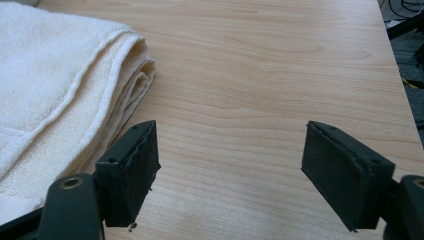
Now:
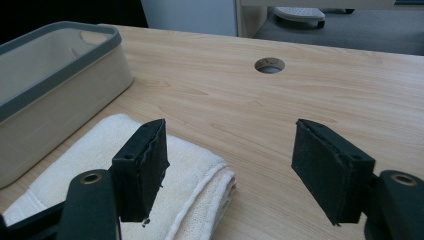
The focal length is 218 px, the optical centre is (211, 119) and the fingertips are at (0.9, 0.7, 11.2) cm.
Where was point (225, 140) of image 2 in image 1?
[149, 39]
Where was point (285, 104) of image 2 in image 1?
[209, 4]
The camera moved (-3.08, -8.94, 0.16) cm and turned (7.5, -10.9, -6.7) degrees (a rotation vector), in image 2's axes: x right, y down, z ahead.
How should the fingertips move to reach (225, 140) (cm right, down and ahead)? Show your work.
Same point in image 1: (149, 39)
Lens distortion: small
With the camera's turn undone = (149, 39) rotated by (-7.5, 10.9, 6.7) degrees = (201, 68)
Shift in y = 68 - 140 = -72 px
Pixels from centre = 68 - 119 = -51 px
Depth = (focal length * move down - pixels from centre * move ahead) / shift = (218 * (-8.94) - (-51) * 0.16) / (-72) = (-1948.92 - (-8.16)) / (-72) = -1940.76 / (-72) = 27.0 cm
Right of the camera = (x - centre x) * depth / focal length = (225 - 211) * 27.0 / 218 = 1.7 cm
Down from the camera = (y - centre y) * depth / focal length = (140 - 119) * 27.0 / 218 = 2.6 cm
From the fingertips = (right, down, depth) - fingertips = (1.7, 2.6, 27.0) - (0.9, 0.7, 11.2) = (0.8, 1.9, 15.8) cm
If I closed now, would that point be between the fingertips? no
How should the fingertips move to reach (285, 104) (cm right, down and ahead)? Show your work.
Same point in image 1: (209, 4)
Lens distortion: small
With the camera's turn undone = (209, 4) rotated by (-7.5, 10.9, 6.7) degrees = (261, 39)
Shift in y = 39 - 104 = -65 px
Pixels from centre = 39 - 119 = -80 px
Depth = (focal length * move down - pixels from centre * move ahead) / shift = (218 * (-8.94) - (-80) * 0.16) / (-65) = (-1948.92 - (-12.8)) / (-65) = -1936.12 / (-65) = 29.8 cm
Right of the camera = (x - centre x) * depth / focal length = (285 - 211) * 29.8 / 218 = 10.1 cm
Down from the camera = (y - centre y) * depth / focal length = (104 - 119) * 29.8 / 218 = -2.1 cm
From the fingertips = (right, down, depth) - fingertips = (10.1, -2.1, 29.8) - (0.9, 0.7, 11.2) = (9.2, -2.8, 18.6) cm
If I closed now, would that point be between the fingertips? no
